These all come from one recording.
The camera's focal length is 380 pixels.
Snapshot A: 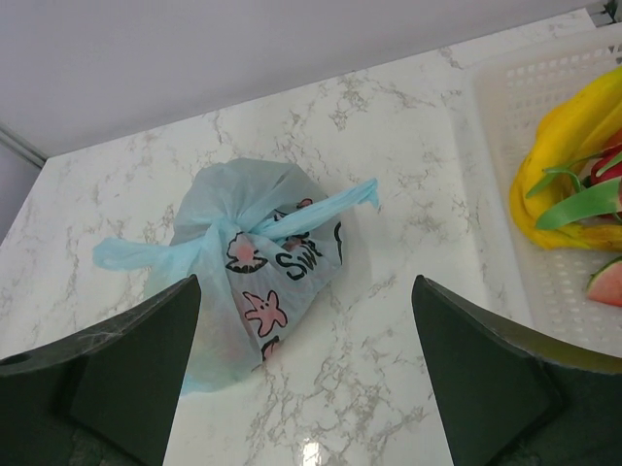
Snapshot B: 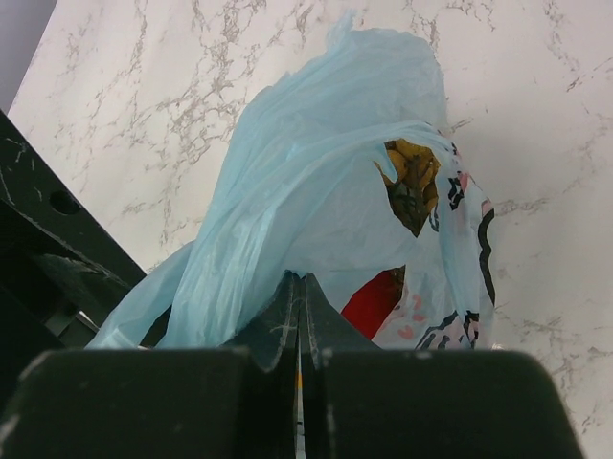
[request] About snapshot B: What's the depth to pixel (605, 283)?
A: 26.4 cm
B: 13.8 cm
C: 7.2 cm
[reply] A: 26.4 cm
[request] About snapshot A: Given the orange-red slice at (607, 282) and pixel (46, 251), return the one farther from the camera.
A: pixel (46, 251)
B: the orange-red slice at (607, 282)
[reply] A: pixel (46, 251)
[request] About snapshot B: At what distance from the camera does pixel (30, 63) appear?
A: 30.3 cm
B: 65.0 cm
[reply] B: 65.0 cm
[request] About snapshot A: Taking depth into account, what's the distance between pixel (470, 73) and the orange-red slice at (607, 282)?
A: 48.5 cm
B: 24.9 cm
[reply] B: 24.9 cm
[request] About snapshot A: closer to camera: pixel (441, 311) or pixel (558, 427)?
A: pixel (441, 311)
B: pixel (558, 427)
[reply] B: pixel (558, 427)
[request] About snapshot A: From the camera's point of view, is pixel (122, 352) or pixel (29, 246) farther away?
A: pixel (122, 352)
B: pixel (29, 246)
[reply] B: pixel (29, 246)
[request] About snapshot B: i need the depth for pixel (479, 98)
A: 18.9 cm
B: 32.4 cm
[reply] B: 32.4 cm
